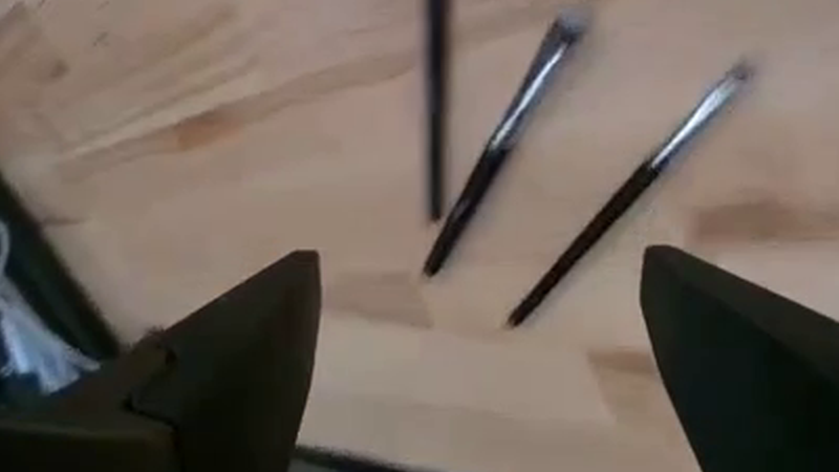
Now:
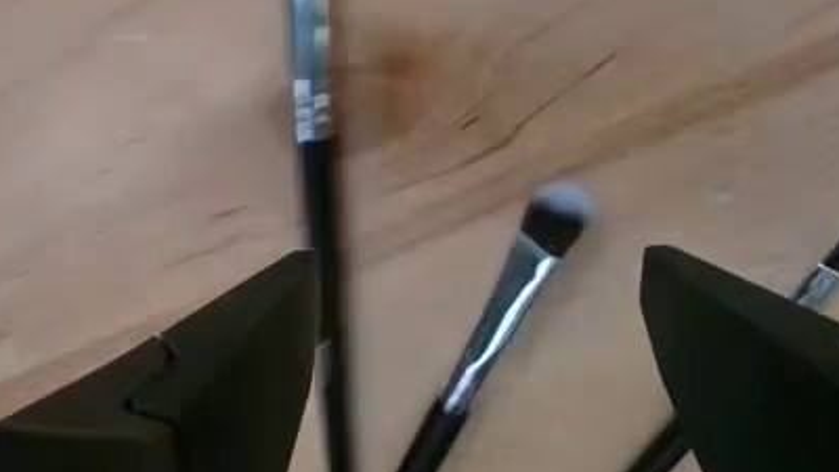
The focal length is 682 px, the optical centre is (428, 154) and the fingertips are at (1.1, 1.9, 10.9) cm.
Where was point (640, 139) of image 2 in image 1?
out of view
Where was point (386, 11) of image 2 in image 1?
out of view
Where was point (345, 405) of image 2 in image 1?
[441, 130]
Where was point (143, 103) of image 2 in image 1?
out of view
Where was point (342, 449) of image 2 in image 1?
[437, 161]
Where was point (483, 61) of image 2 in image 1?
out of view
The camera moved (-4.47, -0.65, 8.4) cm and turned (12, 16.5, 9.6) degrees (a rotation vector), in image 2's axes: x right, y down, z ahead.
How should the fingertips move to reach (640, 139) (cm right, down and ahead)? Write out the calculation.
In image 1: out of view, so can't triangulate
Estimated depth: about 11.7 cm
Right of the camera = (x - centre x) * depth / focal length = (640 - 428) * 11.7 / 682 = 3.6 cm
Down from the camera = (y - centre y) * depth / focal length = (139 - 154) * 11.7 / 682 = -0.3 cm
Offset = (right, down, depth) - fingertips = (3.6, -0.3, 11.7) - (1.1, 1.9, 10.9) = (2.5, -2.2, 0.8) cm
Would closing now pinch that exact spot? maybe
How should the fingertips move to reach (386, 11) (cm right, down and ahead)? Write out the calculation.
In image 1: out of view, so can't triangulate
Estimated depth: about 11.7 cm
Right of the camera = (x - centre x) * depth / focal length = (386 - 428) * 11.7 / 682 = -0.7 cm
Down from the camera = (y - centre y) * depth / focal length = (11 - 154) * 11.7 / 682 = -2.5 cm
Offset = (right, down, depth) - fingertips = (-0.7, -2.5, 11.7) - (1.1, 1.9, 10.9) = (-1.8, -4.4, 0.8) cm
Would closing now pinch that exact spot? no
